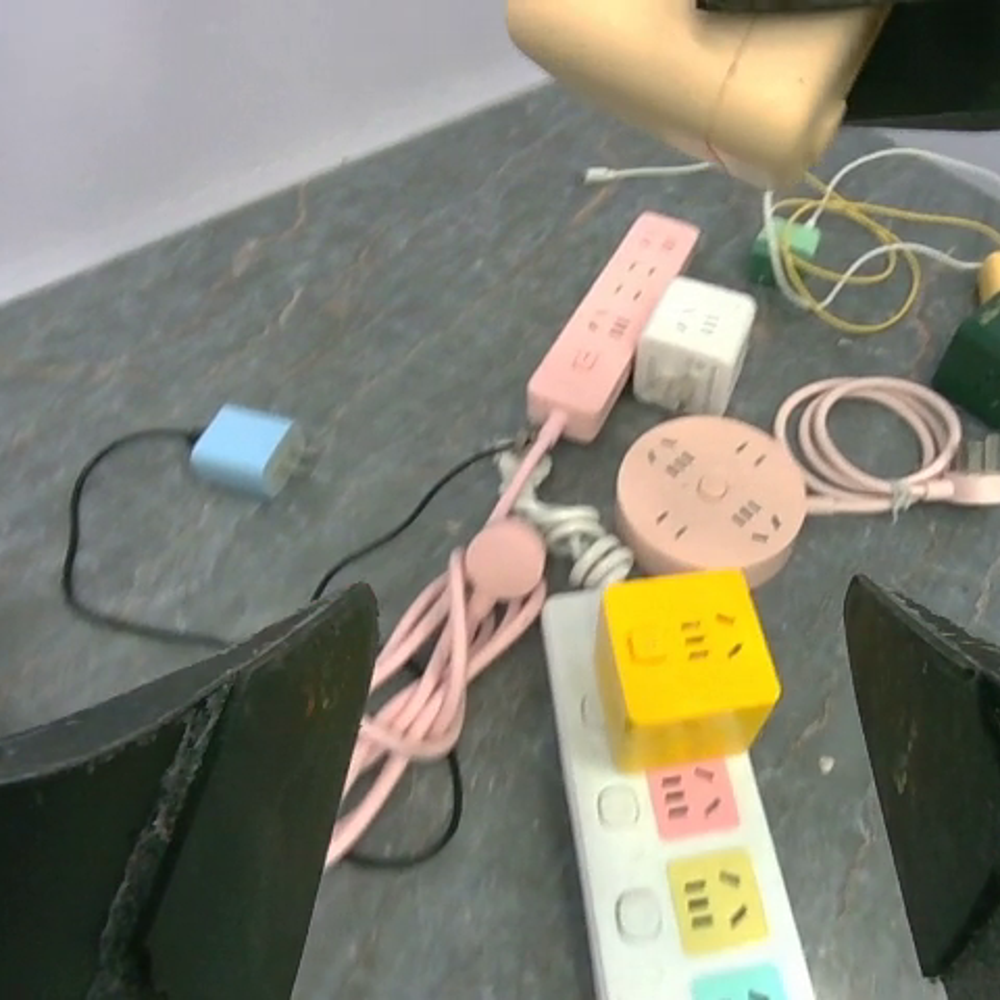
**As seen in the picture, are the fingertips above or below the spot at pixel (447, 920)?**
Above.

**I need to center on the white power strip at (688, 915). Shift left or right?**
right

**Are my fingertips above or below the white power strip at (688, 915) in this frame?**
Above.

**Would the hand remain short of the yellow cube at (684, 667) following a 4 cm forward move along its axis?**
Yes.

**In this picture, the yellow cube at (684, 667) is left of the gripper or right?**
right

